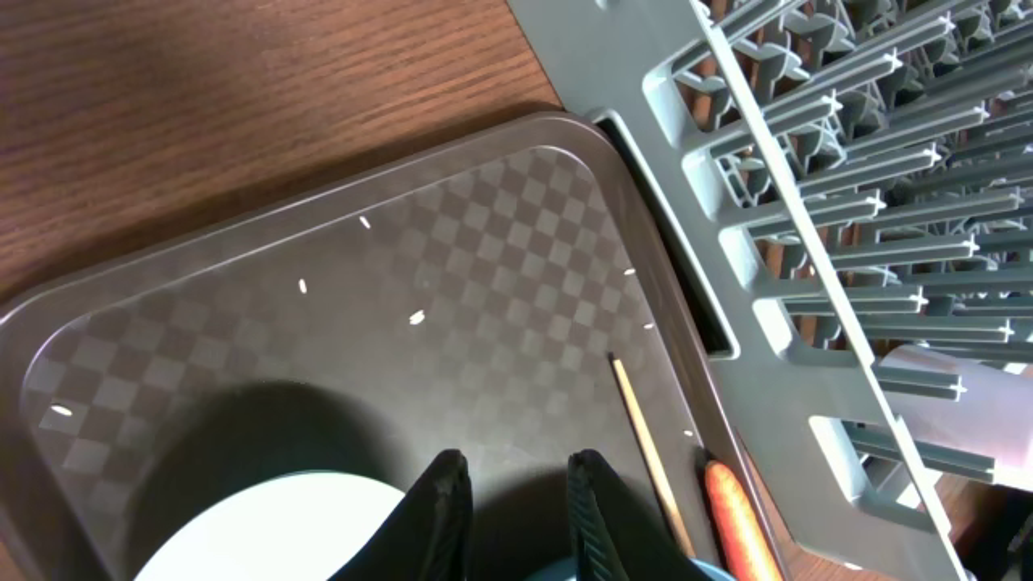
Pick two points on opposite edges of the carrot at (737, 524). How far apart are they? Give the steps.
Physical span ≈ 2.3 cm
Endpoints: (718, 533), (755, 517)
Apparent span = √((755 − 718)² + (533 − 517)²) = 40 px
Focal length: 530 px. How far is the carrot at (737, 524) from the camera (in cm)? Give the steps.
Distance from the camera = focal length × physical span ÷ apparent span = 530 × 2.3 ÷ 40 = 30.5 cm
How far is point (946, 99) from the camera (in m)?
0.34
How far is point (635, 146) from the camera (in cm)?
26.1
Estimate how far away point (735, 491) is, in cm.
29.6
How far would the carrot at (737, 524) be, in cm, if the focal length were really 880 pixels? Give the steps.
Distance from the camera = focal length × physical span ÷ apparent span = 880 × 2.3 ÷ 40 = 50.6 cm
